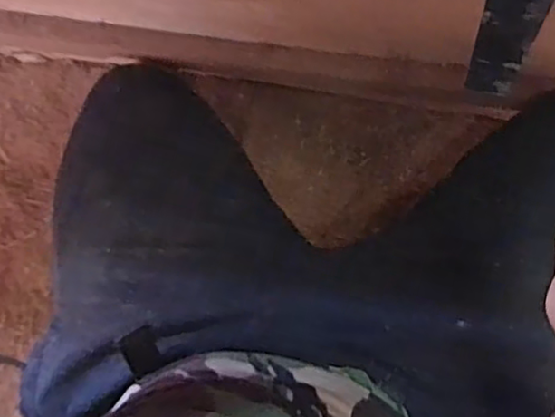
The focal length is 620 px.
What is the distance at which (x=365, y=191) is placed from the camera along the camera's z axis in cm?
84.2

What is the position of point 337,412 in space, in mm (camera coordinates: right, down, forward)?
(41, 131, 421)

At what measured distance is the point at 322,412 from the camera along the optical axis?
0.416 m

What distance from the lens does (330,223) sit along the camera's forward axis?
0.863 metres

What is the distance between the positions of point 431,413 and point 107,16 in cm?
51.8

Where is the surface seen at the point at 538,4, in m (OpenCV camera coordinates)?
(0.105, -0.082, 0.233)

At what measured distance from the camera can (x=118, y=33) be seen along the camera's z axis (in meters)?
0.701

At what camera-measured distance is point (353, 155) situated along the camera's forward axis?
834 mm

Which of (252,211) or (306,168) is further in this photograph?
(306,168)

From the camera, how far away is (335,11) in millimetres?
558

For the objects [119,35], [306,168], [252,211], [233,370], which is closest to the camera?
[233,370]

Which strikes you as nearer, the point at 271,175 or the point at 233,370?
the point at 233,370

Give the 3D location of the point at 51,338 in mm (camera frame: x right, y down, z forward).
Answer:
(-184, 105, 578)

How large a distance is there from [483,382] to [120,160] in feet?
1.214

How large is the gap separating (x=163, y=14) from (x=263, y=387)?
40.0 centimetres

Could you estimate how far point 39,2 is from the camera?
2.236 feet

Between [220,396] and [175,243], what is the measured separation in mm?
193

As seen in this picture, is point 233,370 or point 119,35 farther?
point 119,35

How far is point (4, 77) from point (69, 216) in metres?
0.435

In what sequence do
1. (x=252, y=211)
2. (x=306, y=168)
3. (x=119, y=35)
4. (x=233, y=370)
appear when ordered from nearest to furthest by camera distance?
(x=233, y=370) < (x=252, y=211) < (x=119, y=35) < (x=306, y=168)

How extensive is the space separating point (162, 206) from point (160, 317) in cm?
9.9

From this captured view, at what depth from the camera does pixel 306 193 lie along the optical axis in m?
0.863

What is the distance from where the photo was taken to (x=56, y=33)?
0.726 metres
